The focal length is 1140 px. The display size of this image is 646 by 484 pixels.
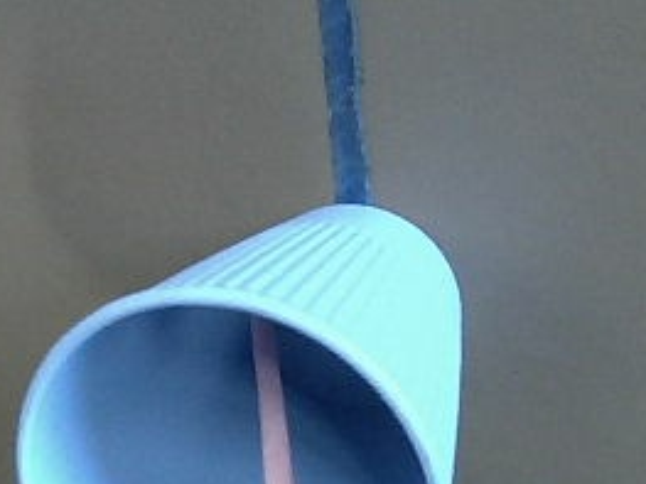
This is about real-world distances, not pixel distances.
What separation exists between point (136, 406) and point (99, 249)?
8.6cm

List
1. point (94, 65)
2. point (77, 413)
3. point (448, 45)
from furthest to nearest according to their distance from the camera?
point (94, 65), point (448, 45), point (77, 413)

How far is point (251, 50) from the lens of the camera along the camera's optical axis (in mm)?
290

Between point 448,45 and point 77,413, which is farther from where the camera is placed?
point 448,45

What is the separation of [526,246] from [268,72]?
0.08m

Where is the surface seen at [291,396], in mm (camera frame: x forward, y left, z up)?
(287, 8, -39)

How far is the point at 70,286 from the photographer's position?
323mm

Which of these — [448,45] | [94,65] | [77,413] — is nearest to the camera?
[77,413]

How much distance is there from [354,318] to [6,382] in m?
0.17

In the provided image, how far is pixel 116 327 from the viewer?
0.21m

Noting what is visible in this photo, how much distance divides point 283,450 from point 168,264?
0.10m

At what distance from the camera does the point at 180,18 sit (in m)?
0.29

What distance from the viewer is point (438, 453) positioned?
0.19 metres

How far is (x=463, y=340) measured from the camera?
0.974ft

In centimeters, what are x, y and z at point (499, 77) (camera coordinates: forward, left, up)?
(27.7, -4.1, 3.8)

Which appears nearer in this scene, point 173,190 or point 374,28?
point 374,28

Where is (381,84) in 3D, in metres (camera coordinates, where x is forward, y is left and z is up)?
(0.284, -0.014, 0.038)

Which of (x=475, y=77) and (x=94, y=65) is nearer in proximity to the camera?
(x=475, y=77)

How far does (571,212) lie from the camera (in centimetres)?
28.1

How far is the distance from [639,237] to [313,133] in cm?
8.2

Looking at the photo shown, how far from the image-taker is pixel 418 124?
0.933 ft

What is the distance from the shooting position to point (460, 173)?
28.5 cm

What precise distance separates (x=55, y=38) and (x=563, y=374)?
158 mm
